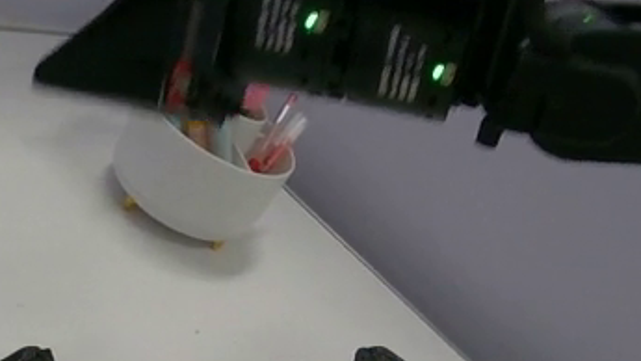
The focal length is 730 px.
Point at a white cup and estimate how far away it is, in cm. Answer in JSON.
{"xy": [201, 196], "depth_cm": 61.0}
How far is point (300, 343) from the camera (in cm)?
62.7
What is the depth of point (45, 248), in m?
0.540
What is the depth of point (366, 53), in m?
0.303
